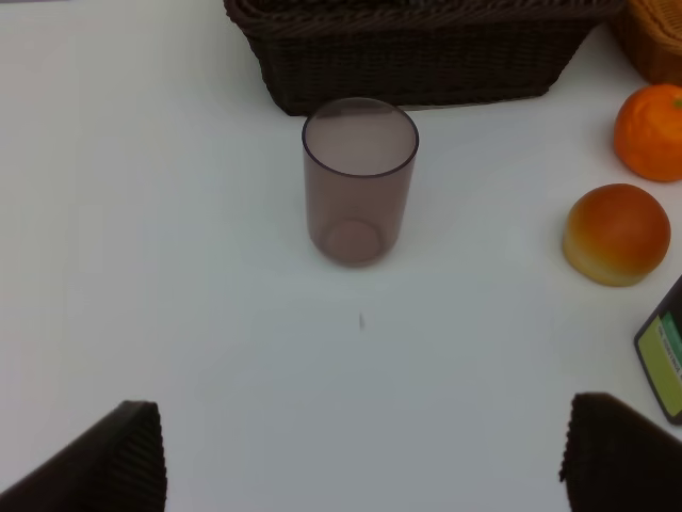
1. Trimming the picture from its left side, which would disappear sooner: the reddish-orange fruit @ (651, 133) or the cup?
The cup.
2. Turning the picture a quarter turn clockwise, is the reddish-orange fruit @ (651, 133) then above or below the cup?
Below.
